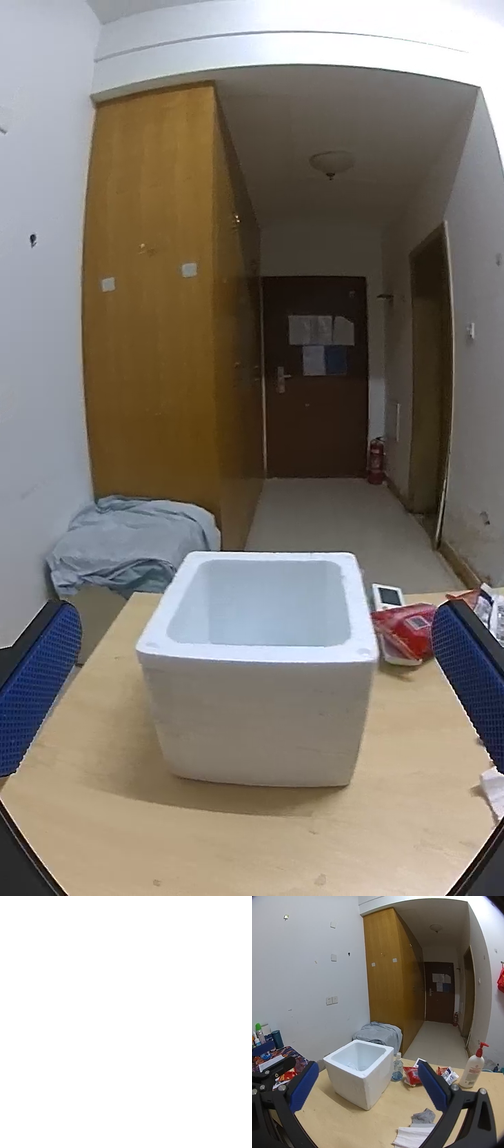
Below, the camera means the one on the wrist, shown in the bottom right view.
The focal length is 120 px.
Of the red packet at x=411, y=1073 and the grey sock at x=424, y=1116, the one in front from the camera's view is the grey sock.
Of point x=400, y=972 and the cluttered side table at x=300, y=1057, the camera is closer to the cluttered side table at x=300, y=1057.
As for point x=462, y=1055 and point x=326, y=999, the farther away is point x=462, y=1055.
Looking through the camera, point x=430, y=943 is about 9.3 feet away.
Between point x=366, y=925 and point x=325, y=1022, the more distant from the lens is point x=366, y=925.
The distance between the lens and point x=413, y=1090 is 1.3 feet.
